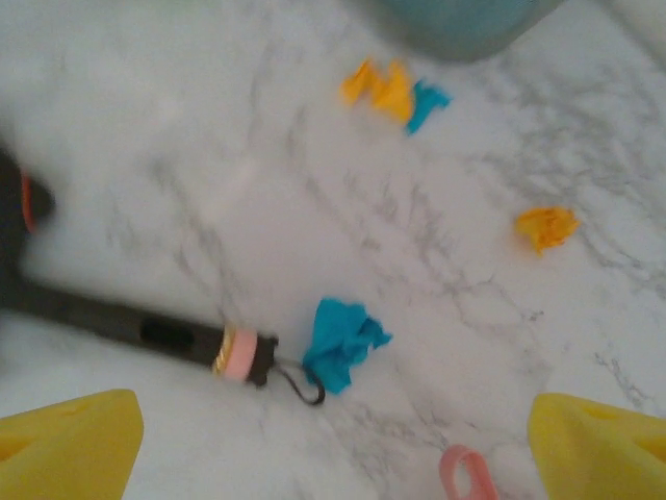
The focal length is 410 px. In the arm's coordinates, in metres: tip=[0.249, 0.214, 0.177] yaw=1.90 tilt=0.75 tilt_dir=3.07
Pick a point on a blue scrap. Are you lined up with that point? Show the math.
Blue scrap: at (342, 343)
Spot straight below the gripper: (246, 380)
Error right in the picture ≈ 0.057 m
Error up in the picture ≈ 0.021 m
Picture right, in the arm's axes = (cos(yaw), sin(yaw)) = (cos(1.90), sin(1.90)) = (-0.323, 0.946)
Picture up, in the arm's axes = (-sin(yaw), cos(yaw)) = (-0.946, -0.323)
Move = error right × picture right + error up × picture up = 0.057 × (-0.323, 0.946) + 0.021 × (-0.946, -0.323) = (-0.038, 0.047) m
Goal = tip + move = (0.249, 0.214) + (-0.038, 0.047) = (0.211, 0.261) m
Distance to move = √((-0.038)² + 0.047²) = 0.060 m
Lined up (within 0.02 m)? 0.060 ≥ 0.02, so no
